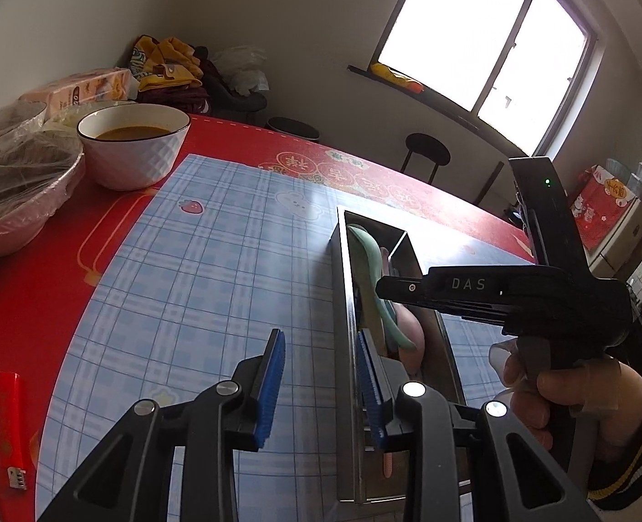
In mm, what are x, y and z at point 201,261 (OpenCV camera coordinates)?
(-106, 1, 233)

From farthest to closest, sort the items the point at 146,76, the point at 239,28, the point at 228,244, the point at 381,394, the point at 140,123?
the point at 239,28 → the point at 146,76 → the point at 140,123 → the point at 228,244 → the point at 381,394

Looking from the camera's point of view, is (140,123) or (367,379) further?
(140,123)

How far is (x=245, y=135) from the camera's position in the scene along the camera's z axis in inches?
19.14

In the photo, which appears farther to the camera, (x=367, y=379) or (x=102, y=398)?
(x=102, y=398)

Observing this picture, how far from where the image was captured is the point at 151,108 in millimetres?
293

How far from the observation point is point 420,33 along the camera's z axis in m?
0.993

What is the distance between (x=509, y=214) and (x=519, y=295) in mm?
1580

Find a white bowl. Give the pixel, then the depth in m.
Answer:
(131, 147), 0.215 m

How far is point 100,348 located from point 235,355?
3.95 inches

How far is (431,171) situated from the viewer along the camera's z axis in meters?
1.346

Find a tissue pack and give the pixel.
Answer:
(89,88)

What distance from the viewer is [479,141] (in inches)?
50.10

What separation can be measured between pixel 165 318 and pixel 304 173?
0.329 meters

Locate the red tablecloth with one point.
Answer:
(24, 252)

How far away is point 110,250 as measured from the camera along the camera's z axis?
0.658 ft

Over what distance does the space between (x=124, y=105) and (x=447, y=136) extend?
142.3 cm

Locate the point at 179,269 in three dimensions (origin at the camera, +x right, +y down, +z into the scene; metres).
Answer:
(-0.121, 0.007, 0.219)

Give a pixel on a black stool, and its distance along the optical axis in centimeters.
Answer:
[425, 152], 123.2 centimeters

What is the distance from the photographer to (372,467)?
15.1 cm

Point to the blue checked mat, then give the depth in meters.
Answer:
(212,271), 0.230 meters

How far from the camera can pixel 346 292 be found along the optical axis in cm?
21.3

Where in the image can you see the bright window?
[485,38]
